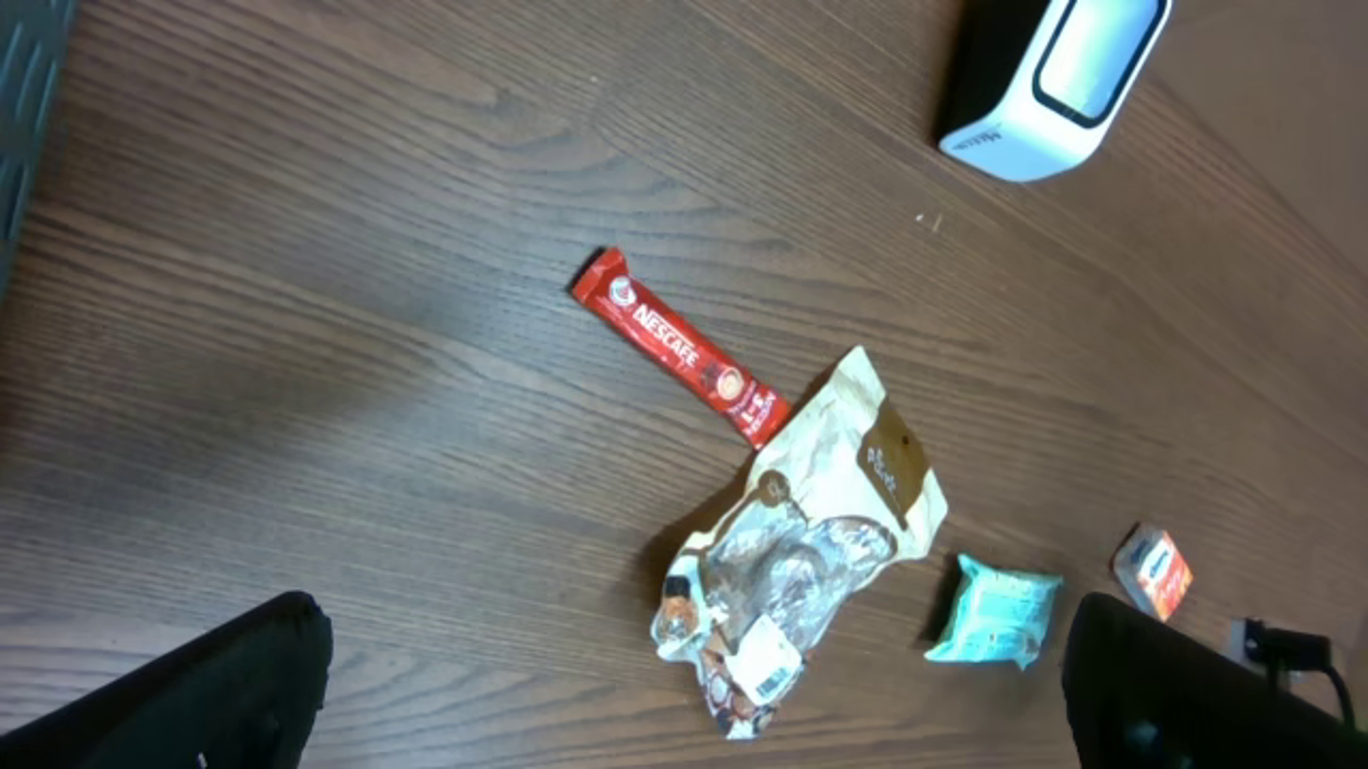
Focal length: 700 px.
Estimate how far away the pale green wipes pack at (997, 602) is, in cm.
54.4
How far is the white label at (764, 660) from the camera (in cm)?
40.6
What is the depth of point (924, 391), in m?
0.485
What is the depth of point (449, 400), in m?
0.346
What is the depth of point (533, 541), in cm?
37.5
